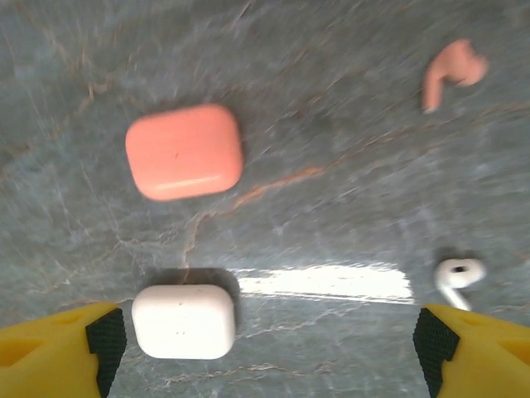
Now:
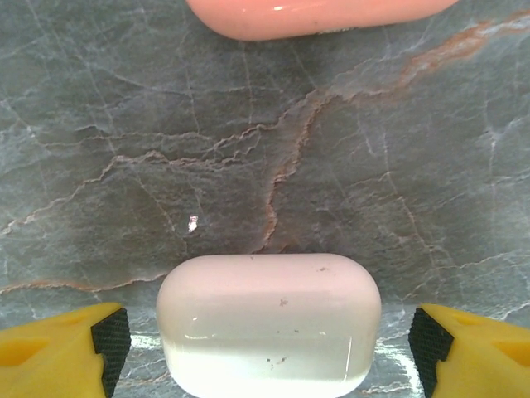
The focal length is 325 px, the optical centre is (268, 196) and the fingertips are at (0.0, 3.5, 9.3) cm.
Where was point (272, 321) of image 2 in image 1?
[176, 313]
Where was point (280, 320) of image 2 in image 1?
[179, 312]
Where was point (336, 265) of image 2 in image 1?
[208, 288]
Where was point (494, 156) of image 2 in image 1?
[281, 238]
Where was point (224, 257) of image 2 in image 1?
[163, 285]
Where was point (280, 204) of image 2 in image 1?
[189, 261]
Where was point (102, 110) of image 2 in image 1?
[114, 222]
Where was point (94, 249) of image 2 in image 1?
[110, 283]
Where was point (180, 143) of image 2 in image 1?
[145, 235]
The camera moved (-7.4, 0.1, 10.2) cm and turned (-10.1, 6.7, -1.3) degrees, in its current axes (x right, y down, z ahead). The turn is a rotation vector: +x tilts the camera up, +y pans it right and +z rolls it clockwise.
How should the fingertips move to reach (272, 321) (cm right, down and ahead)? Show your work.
Same point in image 1: (176, 313)
Lens distortion: small
Corrected for the turn = (176, 313) rotated by (10.1, -6.7, 1.3) degrees = (137, 252)
Disparity in x = 137 - 272 = -135 px
Pixels from centre = 137 - 268 = -131 px
Depth = (focal length * move right - pixels from centre * move ahead) / disparity = (325 * (-7.4) - (-131) * 10.2) / (-135) = (-2405 - (-1336.2)) / (-135) = -1068.8 / (-135) = 7.9 cm
Right of the camera = (x - centre x) * depth / focal length = (272 - 268) * 7.9 / 325 = 0.1 cm
Down from the camera = (y - centre y) * depth / focal length = (321 - 196) * 7.9 / 325 = 3.0 cm
Offset = (right, down, depth) - fingertips = (0.1, 3.0, 7.9) - (0.0, 3.5, 9.3) = (0.1, -0.5, -1.4) cm
Would closing now pinch that exact spot? maybe
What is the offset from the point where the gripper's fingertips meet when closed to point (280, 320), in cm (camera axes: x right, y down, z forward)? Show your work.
Same point in image 1: (179, 312)
Lens distortion: small
Corrected for the turn = (179, 312) rotated by (10.1, -6.7, 1.3) degrees = (140, 251)
Disparity in x = 140 - 280 = -140 px
Pixels from centre = 140 - 268 = -128 px
Depth = (focal length * move right - pixels from centre * move ahead) / disparity = (325 * (-7.4) - (-128) * 10.2) / (-140) = (-2405 - (-1305.6)) / (-140) = -1099.4 / (-140) = 7.9 cm
Right of the camera = (x - centre x) * depth / focal length = (280 - 268) * 7.9 / 325 = 0.3 cm
Down from the camera = (y - centre y) * depth / focal length = (320 - 196) * 7.9 / 325 = 3.0 cm
Offset = (right, down, depth) - fingertips = (0.3, 3.0, 7.9) - (0.0, 3.5, 9.3) = (0.3, -0.5, -1.4) cm
Would closing now pinch that exact spot? maybe
